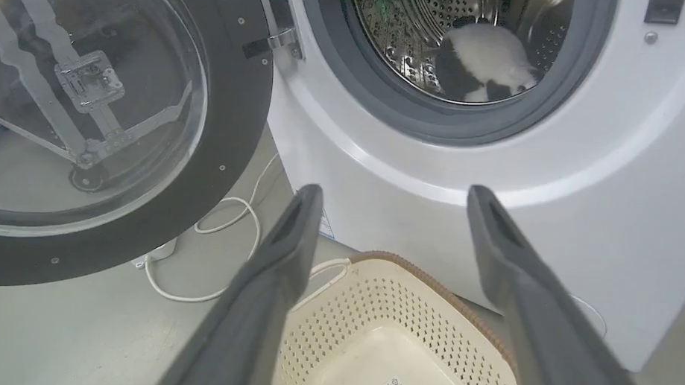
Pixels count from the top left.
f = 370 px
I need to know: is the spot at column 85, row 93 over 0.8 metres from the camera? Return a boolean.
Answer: False
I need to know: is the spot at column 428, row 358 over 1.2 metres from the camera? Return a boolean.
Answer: False
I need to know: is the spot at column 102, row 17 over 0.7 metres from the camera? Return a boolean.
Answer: False
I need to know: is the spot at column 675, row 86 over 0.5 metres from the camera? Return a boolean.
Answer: False
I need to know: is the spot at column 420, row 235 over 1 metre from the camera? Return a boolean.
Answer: False
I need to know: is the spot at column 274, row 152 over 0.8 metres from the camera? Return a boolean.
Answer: True
